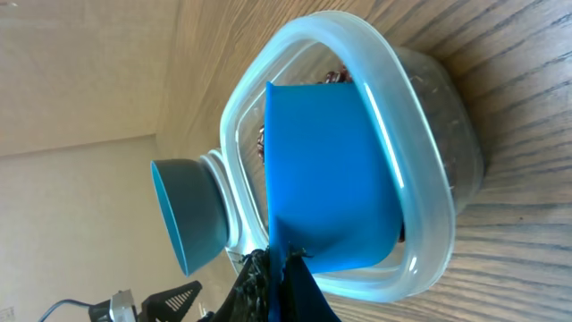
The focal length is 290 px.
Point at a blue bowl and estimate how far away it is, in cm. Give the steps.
Position in the image: (189, 199)
Edge pixels: (175, 159), (209, 261)
Size in the image = √((209 − 175)² + (261 − 159)²) = 108 px
True size ≈ 14.1 cm
Distance from the camera = focal length × true size ÷ size in the image = 290 × 14.1 ÷ 108 = 37.9 cm
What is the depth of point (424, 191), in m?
0.083
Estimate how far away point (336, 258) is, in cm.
9.7
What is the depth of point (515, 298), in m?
0.134
